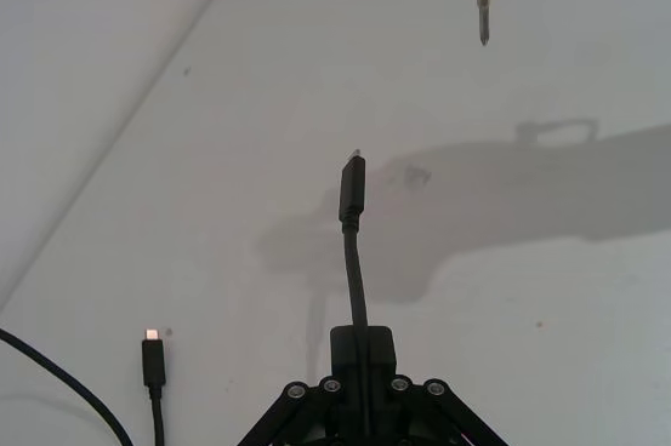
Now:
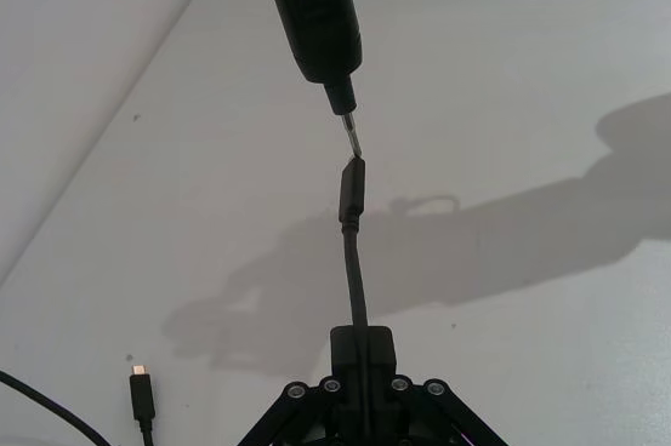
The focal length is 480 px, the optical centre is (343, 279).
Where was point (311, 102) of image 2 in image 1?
[379, 33]
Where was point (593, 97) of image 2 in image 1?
out of view
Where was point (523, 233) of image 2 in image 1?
[644, 202]
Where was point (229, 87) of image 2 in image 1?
[285, 15]
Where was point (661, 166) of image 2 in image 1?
out of view
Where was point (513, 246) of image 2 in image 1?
[630, 219]
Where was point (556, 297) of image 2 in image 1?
out of view
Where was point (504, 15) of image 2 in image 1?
out of view
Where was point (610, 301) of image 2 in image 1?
out of view
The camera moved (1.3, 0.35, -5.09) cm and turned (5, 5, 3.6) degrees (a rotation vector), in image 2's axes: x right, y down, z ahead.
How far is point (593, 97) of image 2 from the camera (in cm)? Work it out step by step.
Same point in image 1: out of view, so can't triangulate
Estimated depth ≈ 35.8 cm
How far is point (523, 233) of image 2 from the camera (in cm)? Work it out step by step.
Same point in image 1: (644, 202)
Lens distortion: small
Without the rotation = (644, 202) rotated by (-5, -5, -3.6) degrees = (582, 231)
Parallax in x = 582 − 523 = 59 px
Pixels from centre = 582 − 343 = 239 px
Depth = (focal length × move right − pixels from centre × move ahead) ÷ parallax = (480 × 1.3 − 239 × (-5.09)) ÷ 59 = (624 − (-1216.51)) ÷ 59 = 1840.51 ÷ 59 = 31.2 cm
